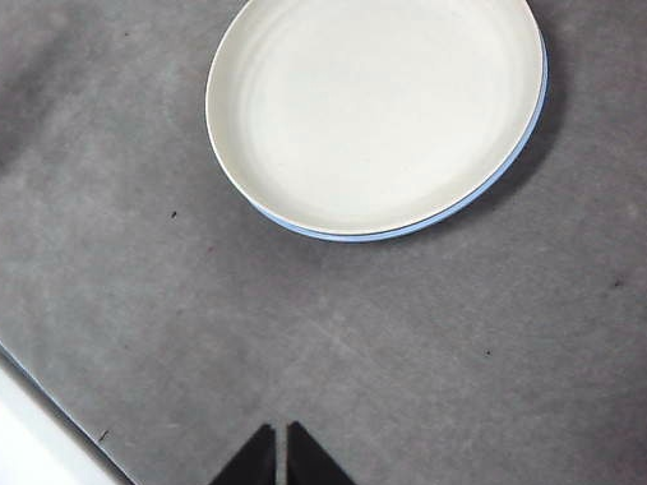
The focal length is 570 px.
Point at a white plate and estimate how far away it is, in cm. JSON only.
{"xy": [363, 118], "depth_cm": 37.2}
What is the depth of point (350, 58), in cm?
38.7
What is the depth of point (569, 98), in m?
0.337
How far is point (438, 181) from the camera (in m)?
0.340
